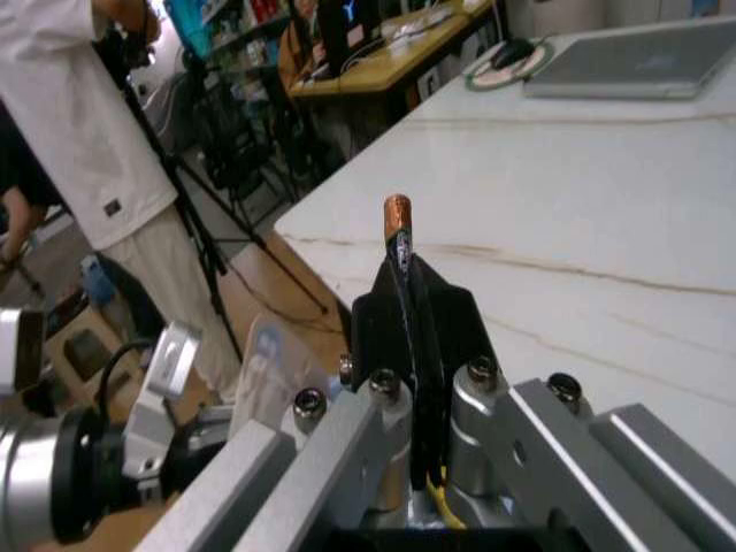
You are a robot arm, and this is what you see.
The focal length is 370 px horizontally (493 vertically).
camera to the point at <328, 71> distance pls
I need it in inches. 78.7 in
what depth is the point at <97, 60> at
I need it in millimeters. 1105 mm
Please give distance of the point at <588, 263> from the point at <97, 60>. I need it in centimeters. 134.0 cm
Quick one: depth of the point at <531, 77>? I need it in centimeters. 84.4 cm
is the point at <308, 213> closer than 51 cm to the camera no
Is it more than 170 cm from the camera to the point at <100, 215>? no
